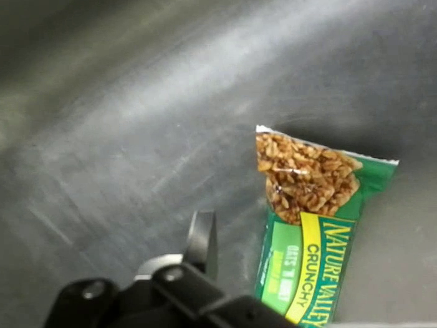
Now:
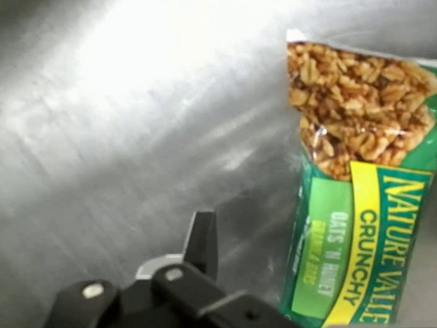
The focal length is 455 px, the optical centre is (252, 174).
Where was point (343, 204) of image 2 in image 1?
[295, 240]
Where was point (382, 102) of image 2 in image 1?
[323, 170]
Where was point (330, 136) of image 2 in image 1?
[286, 194]
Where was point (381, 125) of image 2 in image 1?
[321, 188]
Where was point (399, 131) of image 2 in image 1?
[334, 192]
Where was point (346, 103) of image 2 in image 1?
[298, 170]
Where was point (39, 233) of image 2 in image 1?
[71, 251]
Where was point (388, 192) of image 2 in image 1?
[326, 232]
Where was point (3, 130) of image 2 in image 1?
[44, 176]
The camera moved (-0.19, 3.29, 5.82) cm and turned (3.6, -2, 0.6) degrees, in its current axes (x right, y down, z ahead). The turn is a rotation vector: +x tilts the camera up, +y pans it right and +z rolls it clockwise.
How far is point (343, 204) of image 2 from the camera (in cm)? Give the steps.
In image 1: (295, 240)
Lens distortion: small
Without the rotation = (295, 240) rotated by (-3.6, 2, -0.6) degrees = (313, 269)
Disparity in y = 269 − 204 = 65 px
Pixels from centre = 269 − 174 = 95 px
Depth = (focal length × move down − pixels from centre × move ahead) ÷ disparity = (455 × 3.29 − 95 × 5.82) ÷ 65 = (1496.95 − 552.9) ÷ 65 = 944.05 ÷ 65 = 14.5 cm
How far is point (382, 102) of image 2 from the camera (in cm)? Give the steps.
In image 1: (323, 170)
Lens distortion: small
Without the rotation = (323, 170) rotated by (-3.6, 2, -0.6) degrees = (340, 198)
Disparity in y = 198 − 102 = 96 px
Pixels from centre = 198 − 174 = 24 px
Depth = (focal length × move down − pixels from centre × move ahead) ÷ disparity = (455 × 3.29 − 24 × 5.82) ÷ 96 = (1496.95 − 139.68) ÷ 96 = 1357.27 ÷ 96 = 14.1 cm
